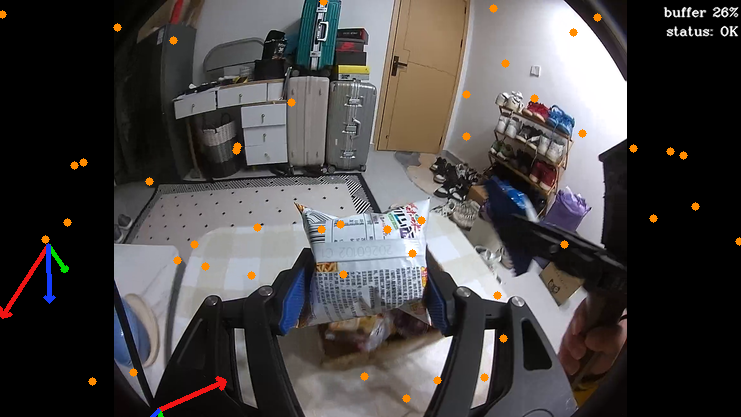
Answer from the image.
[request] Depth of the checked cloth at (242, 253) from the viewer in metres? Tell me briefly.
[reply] Estimated at 0.44 meters.
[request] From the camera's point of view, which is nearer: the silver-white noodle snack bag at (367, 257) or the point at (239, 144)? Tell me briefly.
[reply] The silver-white noodle snack bag at (367, 257), I think.
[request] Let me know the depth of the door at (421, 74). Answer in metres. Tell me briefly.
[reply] 2.10 meters from the camera.
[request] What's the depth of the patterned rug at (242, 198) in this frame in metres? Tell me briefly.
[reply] Somewhere near 1.53 meters.
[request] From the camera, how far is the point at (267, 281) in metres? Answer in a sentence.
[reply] I'd say 0.40 meters.
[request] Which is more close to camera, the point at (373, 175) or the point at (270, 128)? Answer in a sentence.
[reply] The point at (270, 128) is nearer.
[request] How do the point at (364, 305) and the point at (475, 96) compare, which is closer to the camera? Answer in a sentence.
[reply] The point at (364, 305) sits closer.
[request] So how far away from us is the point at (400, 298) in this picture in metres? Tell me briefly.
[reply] Looks like 0.09 meters.
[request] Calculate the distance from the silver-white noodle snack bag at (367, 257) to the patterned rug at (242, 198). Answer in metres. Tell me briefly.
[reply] Roughly 1.81 meters in a straight line.
